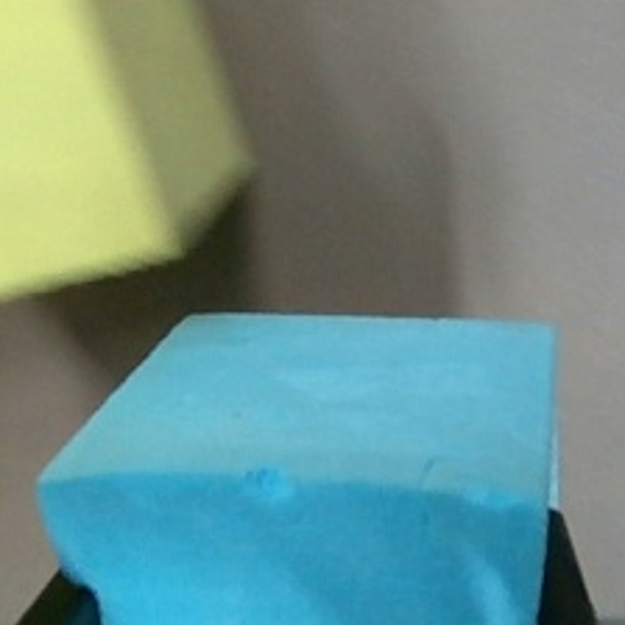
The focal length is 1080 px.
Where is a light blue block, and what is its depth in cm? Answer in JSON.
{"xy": [302, 506], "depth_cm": 11.6}
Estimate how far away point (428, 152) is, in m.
0.208
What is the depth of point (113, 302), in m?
0.218
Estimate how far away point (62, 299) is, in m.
0.219
